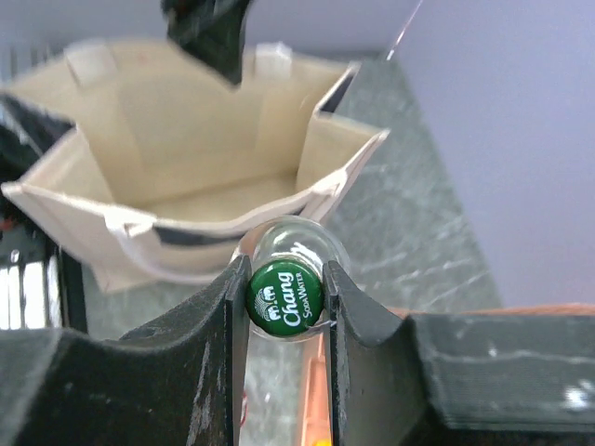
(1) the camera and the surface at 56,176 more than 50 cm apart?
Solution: No
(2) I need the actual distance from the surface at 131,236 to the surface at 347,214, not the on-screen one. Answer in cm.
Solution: 44.7 cm
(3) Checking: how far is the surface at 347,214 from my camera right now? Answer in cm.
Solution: 68.3 cm
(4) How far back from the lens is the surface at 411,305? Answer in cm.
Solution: 65.1 cm
